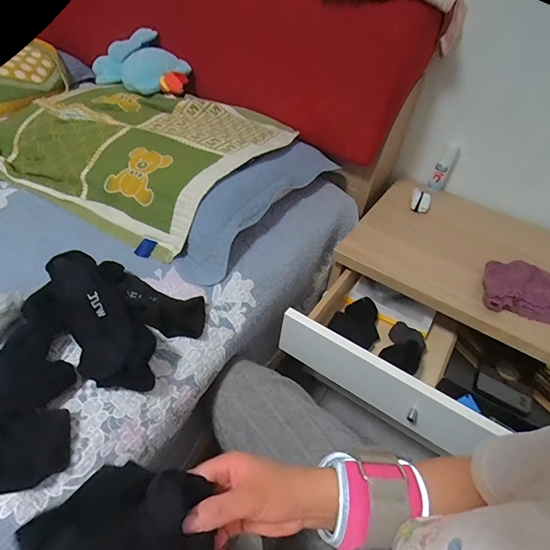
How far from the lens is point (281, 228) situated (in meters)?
0.684

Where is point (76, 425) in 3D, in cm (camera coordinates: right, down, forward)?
(-22.4, 17.1, 40.9)

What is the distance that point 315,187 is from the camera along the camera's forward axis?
0.776m

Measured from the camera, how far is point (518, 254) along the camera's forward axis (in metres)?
0.769

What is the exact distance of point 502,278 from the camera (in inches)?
25.66

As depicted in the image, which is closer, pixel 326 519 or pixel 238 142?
pixel 326 519

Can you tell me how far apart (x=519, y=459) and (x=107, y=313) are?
1.511 ft

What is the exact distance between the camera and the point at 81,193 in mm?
692

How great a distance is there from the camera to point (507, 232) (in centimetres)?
77.6

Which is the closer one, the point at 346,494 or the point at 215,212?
the point at 346,494

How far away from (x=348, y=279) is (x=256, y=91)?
0.602 m

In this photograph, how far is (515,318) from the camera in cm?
62.1

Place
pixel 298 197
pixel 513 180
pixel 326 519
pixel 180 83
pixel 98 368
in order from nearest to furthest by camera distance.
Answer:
pixel 326 519 < pixel 98 368 < pixel 298 197 < pixel 180 83 < pixel 513 180

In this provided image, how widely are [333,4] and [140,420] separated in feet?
2.383

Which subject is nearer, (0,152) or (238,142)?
(238,142)

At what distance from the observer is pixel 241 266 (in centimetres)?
61.2

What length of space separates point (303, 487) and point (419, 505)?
104mm

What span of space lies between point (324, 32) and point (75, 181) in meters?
0.566

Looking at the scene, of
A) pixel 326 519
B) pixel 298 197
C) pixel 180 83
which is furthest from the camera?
pixel 180 83

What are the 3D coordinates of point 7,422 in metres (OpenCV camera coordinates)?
(-0.291, 0.161, 0.394)

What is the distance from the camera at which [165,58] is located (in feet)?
2.667

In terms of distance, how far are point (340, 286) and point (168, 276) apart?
359mm

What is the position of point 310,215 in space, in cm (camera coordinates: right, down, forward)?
(7.2, -11.9, 73.0)
